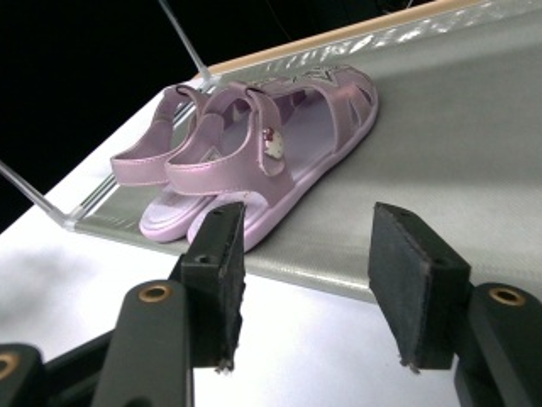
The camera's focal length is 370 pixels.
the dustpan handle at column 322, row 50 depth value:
No dustpan handle visible.
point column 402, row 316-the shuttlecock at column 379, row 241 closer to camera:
Not in this picture.
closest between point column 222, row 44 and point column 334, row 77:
Point column 334, row 77.
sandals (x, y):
column 253, row 160
